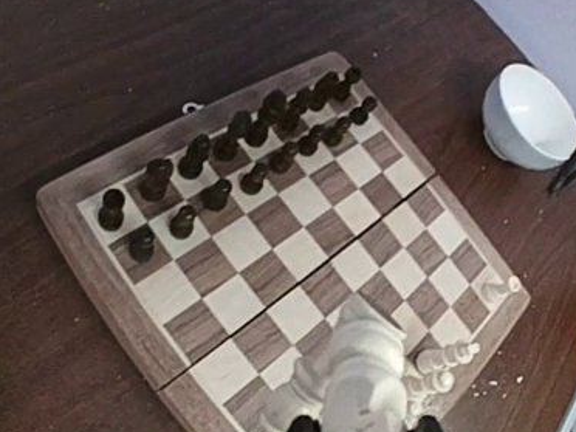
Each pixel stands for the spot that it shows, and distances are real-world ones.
For the log: distance between pixel (567,383) and pixel (397,157)? 27.7 cm
Would you say pixel (25,99) or pixel (186,418) is farther from the camera? pixel (25,99)
What's the distance between pixel (51,373) and pixel (81,120)? 18.0 cm
Length of the straight line joining pixel (36,364) and pixel (186,418)? 9.8 cm
Determine whether pixel (51,373) is located at a distance greater than 20 cm from the camera. (yes/no) yes
Depth to pixel (36,364), please. 28.9 cm
Where along the depth axis is pixel (81,120), counting from the camera? 36.2 cm
Depth reading at pixel (397,157)? 43.0 cm
